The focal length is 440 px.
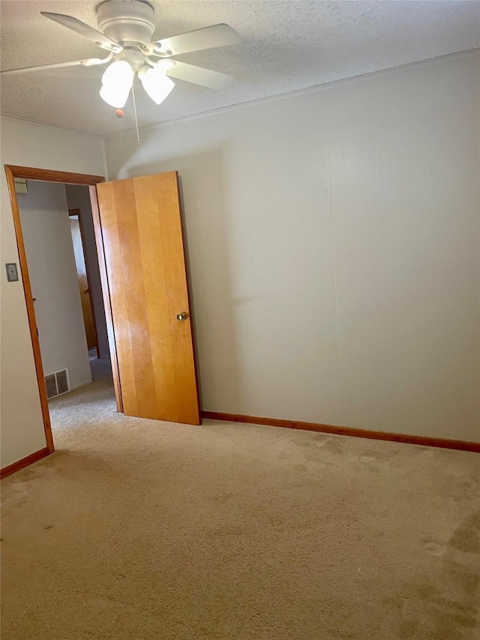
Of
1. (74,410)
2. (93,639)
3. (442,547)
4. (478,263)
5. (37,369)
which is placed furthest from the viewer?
(74,410)

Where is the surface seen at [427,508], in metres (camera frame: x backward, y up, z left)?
(-2.35, -1.00, -0.99)

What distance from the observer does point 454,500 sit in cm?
240

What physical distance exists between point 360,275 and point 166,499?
1.90 metres

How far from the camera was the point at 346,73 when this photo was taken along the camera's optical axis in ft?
9.12

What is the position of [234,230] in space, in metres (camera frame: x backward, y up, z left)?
(-3.41, 0.69, 0.04)

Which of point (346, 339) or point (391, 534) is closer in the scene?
point (391, 534)

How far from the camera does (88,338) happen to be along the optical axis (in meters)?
6.49

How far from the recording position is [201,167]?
136 inches

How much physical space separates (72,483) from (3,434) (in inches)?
24.1

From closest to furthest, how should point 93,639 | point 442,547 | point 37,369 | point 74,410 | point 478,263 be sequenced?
point 93,639
point 442,547
point 478,263
point 37,369
point 74,410

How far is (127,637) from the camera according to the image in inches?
67.4

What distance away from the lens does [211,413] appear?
3.79 m

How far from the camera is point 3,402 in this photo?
9.88 ft

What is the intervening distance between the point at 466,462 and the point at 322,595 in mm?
1431

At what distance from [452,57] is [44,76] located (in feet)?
7.60

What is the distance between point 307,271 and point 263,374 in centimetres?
90

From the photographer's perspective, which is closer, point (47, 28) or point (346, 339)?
point (47, 28)

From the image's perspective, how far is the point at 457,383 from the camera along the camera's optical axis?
2.88 metres

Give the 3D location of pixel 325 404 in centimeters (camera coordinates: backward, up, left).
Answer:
(-332, -63, -64)

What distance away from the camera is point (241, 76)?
2.67 metres

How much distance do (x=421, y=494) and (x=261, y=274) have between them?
1808mm

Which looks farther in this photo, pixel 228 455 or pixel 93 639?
pixel 228 455
